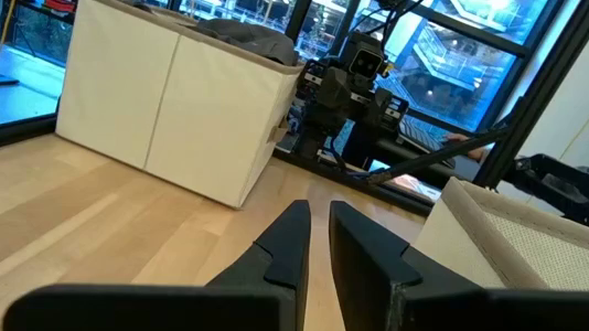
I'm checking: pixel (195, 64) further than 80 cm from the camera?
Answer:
no
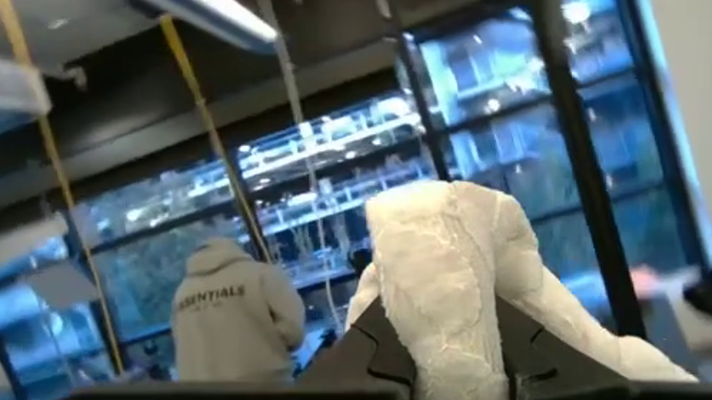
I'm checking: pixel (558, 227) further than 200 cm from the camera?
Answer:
yes
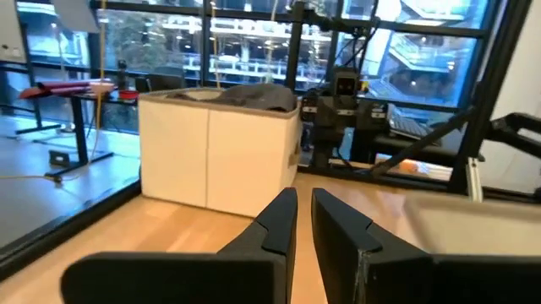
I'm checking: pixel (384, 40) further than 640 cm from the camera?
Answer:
no
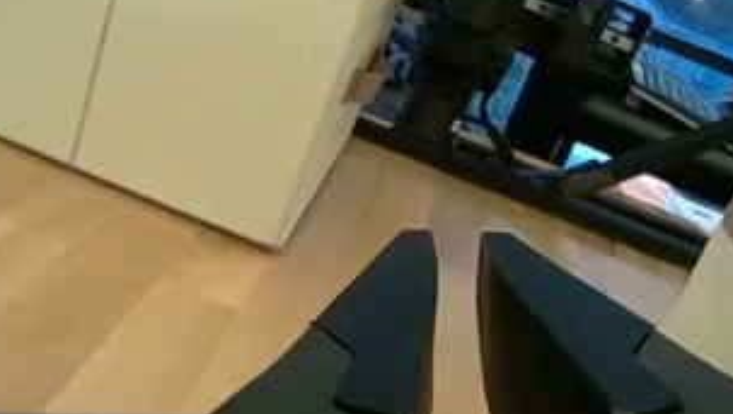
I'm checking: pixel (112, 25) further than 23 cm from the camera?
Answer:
yes
